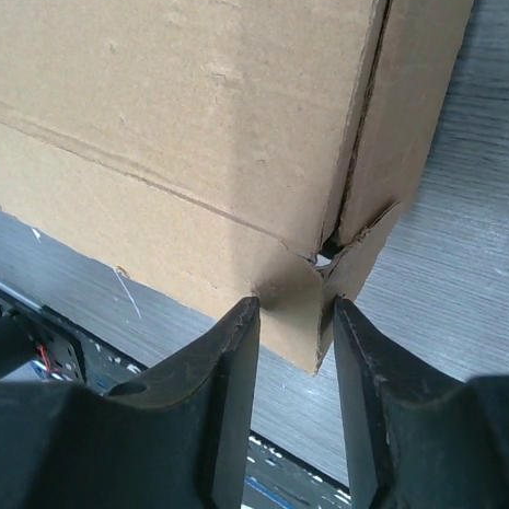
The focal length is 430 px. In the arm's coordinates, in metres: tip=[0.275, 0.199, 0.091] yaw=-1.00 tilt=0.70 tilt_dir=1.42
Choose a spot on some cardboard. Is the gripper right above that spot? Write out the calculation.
Cardboard: pixel (196, 134)
Spot straight below the gripper: (292, 302)
Gap right in the image ≈ -0.029 m
Gap up in the image ≈ 0.057 m
Image right, in the arm's axes = (cos(yaw), sin(yaw)) = (cos(-1.00), sin(-1.00)) = (0.540, -0.841)
Image up, in the arm's axes = (-sin(yaw), cos(yaw)) = (0.841, 0.540)
Move = gap right × image right + gap up × image up = -0.029 × (0.540, -0.841) + 0.057 × (0.841, 0.540) = (0.032, 0.055) m
Target = tip + move = (0.275, 0.199) + (0.032, 0.055) = (0.307, 0.254) m
Length of the move = √(0.032² + 0.055²) = 0.064 m
Lined up (within 0.02 m)? 0.064 ≥ 0.02, so no
